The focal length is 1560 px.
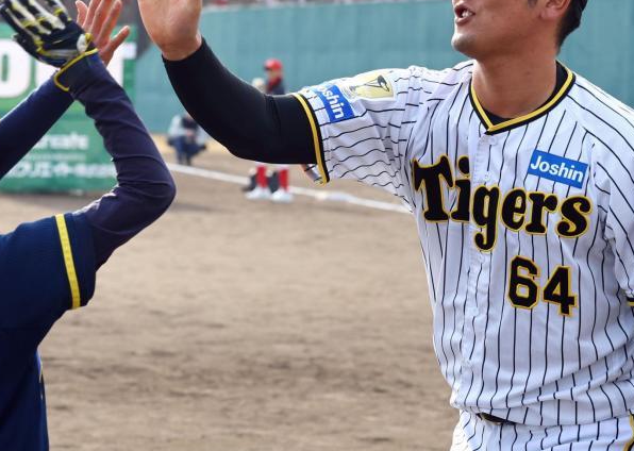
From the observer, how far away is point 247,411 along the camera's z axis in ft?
28.5

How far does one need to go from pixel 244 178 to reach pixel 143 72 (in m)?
17.9

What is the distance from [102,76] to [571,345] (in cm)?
124

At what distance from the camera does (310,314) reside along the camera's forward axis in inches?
477

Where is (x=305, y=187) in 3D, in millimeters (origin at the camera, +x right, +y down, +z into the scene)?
(-175, -590, 24396)

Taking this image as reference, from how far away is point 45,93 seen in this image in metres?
4.03

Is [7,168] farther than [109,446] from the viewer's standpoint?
No

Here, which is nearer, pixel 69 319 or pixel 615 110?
pixel 615 110

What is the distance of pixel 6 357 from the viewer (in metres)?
3.19

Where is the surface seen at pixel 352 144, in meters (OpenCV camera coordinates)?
(0.09, -0.19, 3.73)

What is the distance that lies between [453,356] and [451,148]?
19.6 inches

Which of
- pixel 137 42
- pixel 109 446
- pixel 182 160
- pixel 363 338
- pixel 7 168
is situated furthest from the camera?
pixel 137 42

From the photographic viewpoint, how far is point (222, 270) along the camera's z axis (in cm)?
1453

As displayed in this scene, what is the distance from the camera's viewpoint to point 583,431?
3.60 m

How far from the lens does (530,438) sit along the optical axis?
363 centimetres

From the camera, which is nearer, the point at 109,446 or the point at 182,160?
the point at 109,446

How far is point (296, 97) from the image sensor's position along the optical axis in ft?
12.2

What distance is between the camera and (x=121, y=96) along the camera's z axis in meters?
3.57

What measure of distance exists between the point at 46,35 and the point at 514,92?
1106mm

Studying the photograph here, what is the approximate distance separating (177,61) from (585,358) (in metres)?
1.15

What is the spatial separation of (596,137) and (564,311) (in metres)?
0.40

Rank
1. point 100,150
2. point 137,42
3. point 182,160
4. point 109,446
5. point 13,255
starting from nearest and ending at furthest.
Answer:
point 13,255 < point 109,446 < point 100,150 < point 182,160 < point 137,42

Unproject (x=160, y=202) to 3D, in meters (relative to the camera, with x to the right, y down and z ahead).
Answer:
(-0.35, -0.05, 3.43)
